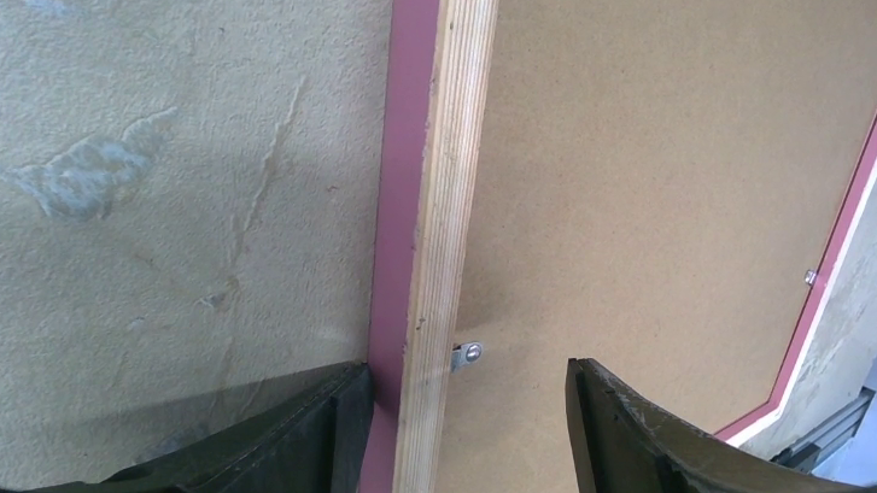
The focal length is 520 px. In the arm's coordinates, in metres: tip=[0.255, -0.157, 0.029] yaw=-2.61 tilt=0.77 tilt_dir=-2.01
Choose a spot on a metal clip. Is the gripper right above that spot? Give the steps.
Metal clip: at (468, 352)
Where the gripper would land: (455, 360)
Error right in the picture ≈ 0.010 m
Error up in the picture ≈ -0.006 m
Picture right, in the arm's axes = (cos(yaw), sin(yaw)) = (cos(-2.61), sin(-2.61)) = (-0.862, -0.507)
Picture up, in the arm's axes = (-sin(yaw), cos(yaw)) = (0.507, -0.862)
Move = error right × picture right + error up × picture up = 0.010 × (-0.862, -0.507) + (-0.006) × (0.507, -0.862) = (-0.012, 0.000) m
Goal = tip + move = (0.255, -0.157) + (-0.012, 0.000) = (0.243, -0.157) m
Distance to move = √((-0.012)² + 0.000²) = 0.012 m
Lined up (within 0.02 m)? 0.012 < 0.02, so yes
